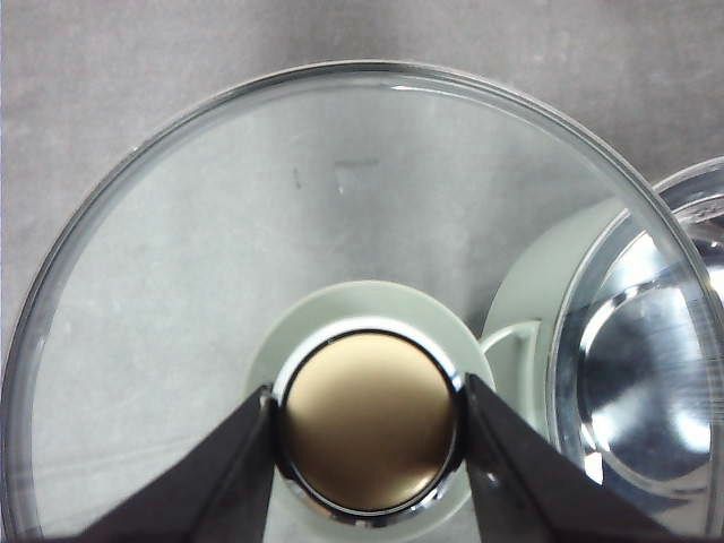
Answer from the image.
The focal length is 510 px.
<question>How far is the spot at pixel [155, 405] from where the picture was taken in cm? Leave out the unit.</question>
<answer>36.0</answer>
<question>So how much further back is the spot at pixel [423, 278] than the spot at pixel [557, 131], then in cm? Leave out the unit.</question>
<answer>19.2</answer>
<question>Need to know the nearer one: the spot at pixel [701, 201] or the spot at pixel [178, 111].</question>
<answer>spot at pixel [701, 201]</answer>
<question>Quick one: depth of the spot at pixel [199, 113] in cm? Leave out the unit.</question>
<answer>17.1</answer>
<question>How much distance separates the camera from the spot at pixel [473, 444] in cm? Leave out the unit.</question>
<answer>9.3</answer>
